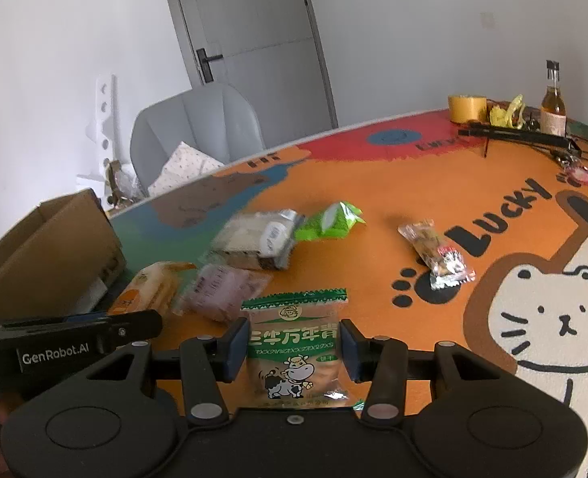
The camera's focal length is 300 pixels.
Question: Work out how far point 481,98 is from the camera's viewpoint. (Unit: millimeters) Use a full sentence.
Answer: Relative to the camera, point 481,98 sits at a depth of 443 mm.

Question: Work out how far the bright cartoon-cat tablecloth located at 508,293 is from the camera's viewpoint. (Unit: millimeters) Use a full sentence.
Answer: Relative to the camera, the bright cartoon-cat tablecloth located at 508,293 sits at a depth of 165 mm.

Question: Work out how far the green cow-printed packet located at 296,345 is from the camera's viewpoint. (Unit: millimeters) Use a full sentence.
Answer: Relative to the camera, the green cow-printed packet located at 296,345 sits at a depth of 120 mm.

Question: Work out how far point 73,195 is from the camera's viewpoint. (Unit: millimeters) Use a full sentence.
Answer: Relative to the camera, point 73,195 sits at a depth of 265 mm.

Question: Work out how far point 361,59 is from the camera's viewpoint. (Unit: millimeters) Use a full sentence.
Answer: Relative to the camera, point 361,59 sits at a depth of 1393 mm.

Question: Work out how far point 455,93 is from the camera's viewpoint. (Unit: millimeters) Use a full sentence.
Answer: Relative to the camera, point 455,93 sits at a depth of 910 mm.

